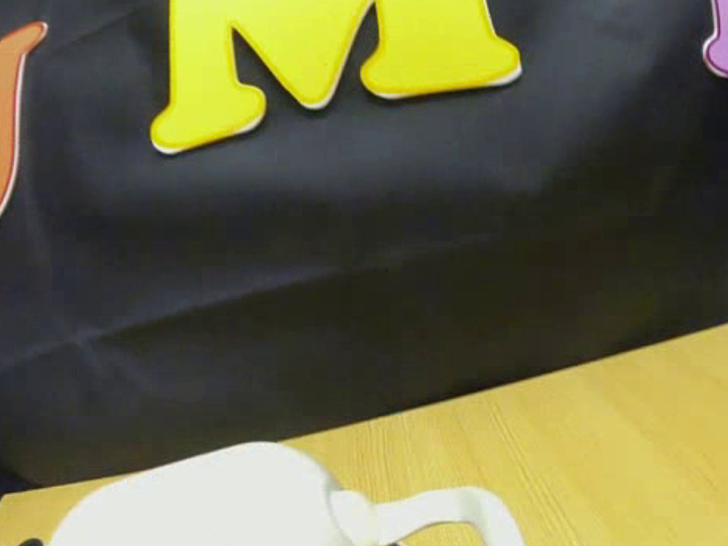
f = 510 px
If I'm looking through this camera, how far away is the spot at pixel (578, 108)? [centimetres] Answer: Around 42.3 cm.
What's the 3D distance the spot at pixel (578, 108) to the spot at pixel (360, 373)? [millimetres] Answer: 356 mm
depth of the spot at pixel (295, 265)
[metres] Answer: Looks like 0.445 m.
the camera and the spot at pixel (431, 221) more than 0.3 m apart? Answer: Yes
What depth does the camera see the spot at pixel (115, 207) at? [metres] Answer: 0.426 m or so.
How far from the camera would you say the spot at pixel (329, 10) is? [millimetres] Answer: Maybe 395 mm.
